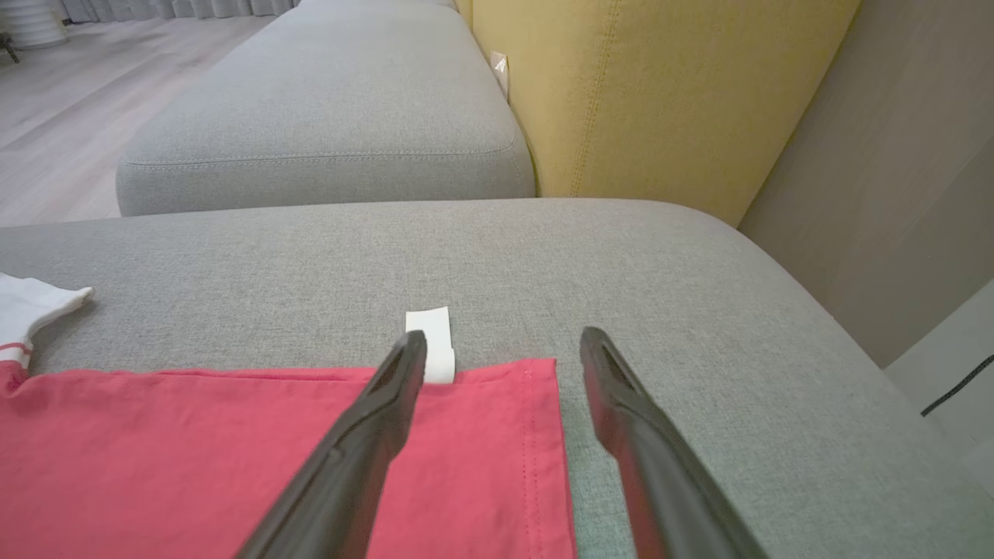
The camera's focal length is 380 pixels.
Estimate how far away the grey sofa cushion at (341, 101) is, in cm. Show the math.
True size ≈ 49.0 cm
Opposite edges: (165, 110), (500, 94)
Size in the image = √((500 − 165)² + (110 − 94)²) = 335 px
Distance = focal length × true size / size in the image = 380 × 49.0 / 335 = 55.6 cm
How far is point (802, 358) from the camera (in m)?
0.241
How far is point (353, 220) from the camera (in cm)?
31.3
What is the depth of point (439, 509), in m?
0.152
